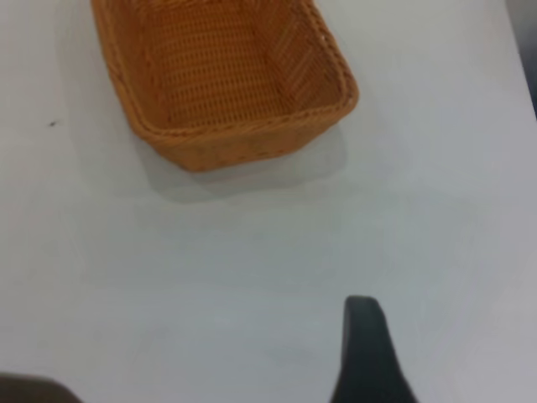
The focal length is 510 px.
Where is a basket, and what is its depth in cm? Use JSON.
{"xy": [224, 83], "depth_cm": 54.7}
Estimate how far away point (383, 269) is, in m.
0.463
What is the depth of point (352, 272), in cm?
45.9
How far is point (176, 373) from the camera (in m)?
0.406
